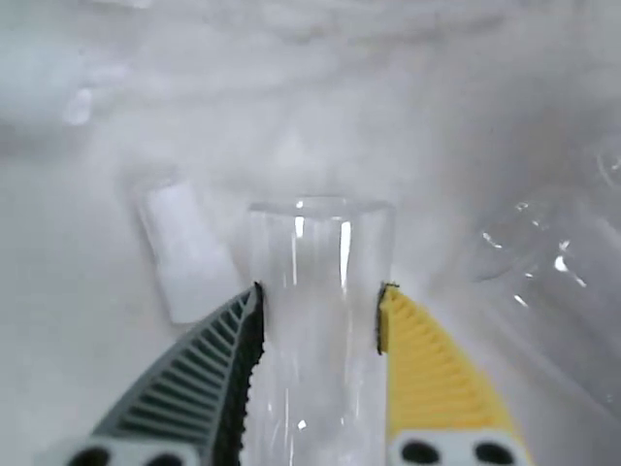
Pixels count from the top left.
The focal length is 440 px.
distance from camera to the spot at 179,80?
Around 13.7 centimetres.
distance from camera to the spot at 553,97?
Around 13.2 centimetres.
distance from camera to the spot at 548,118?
Around 13.3 centimetres.
